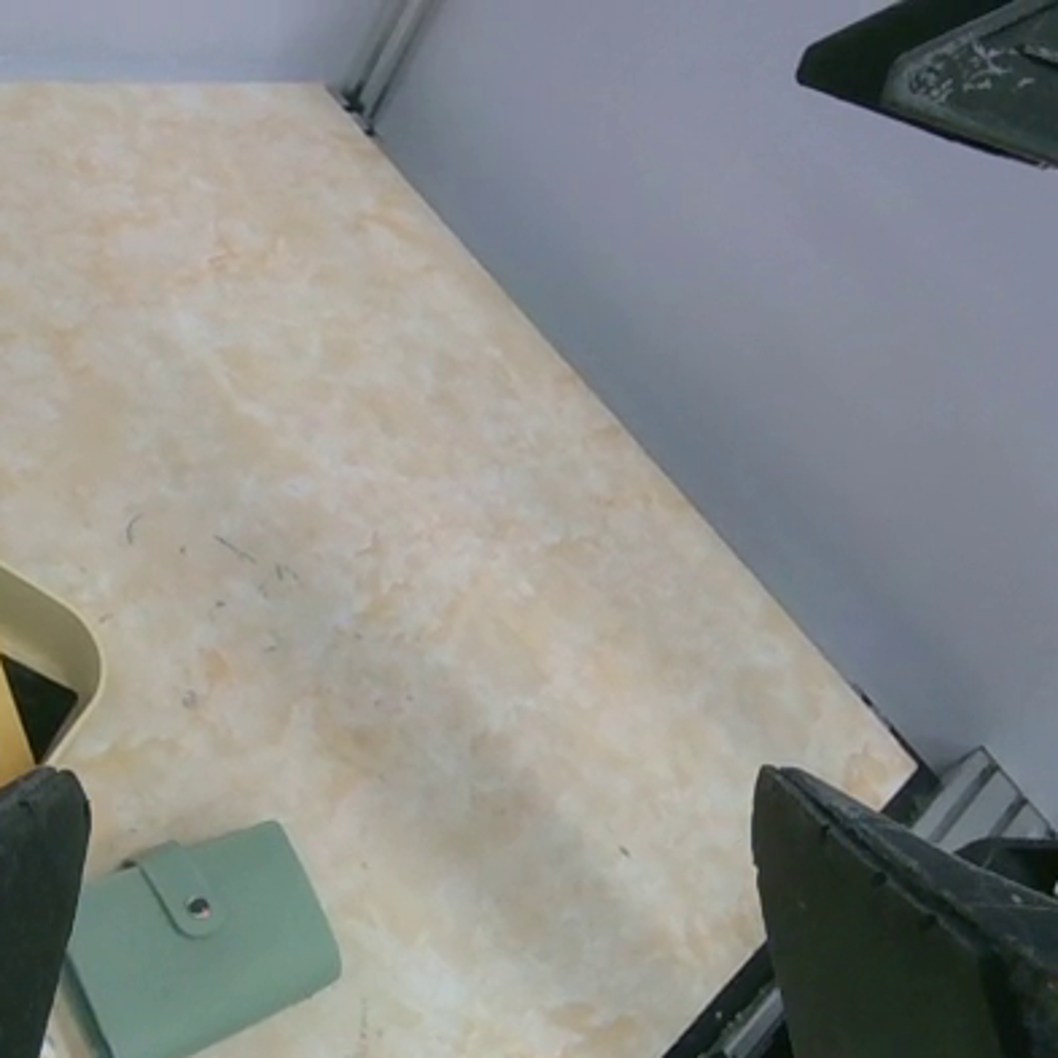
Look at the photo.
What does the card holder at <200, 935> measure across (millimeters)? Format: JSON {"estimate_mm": 106}
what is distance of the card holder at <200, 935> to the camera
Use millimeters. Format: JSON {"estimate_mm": 459}
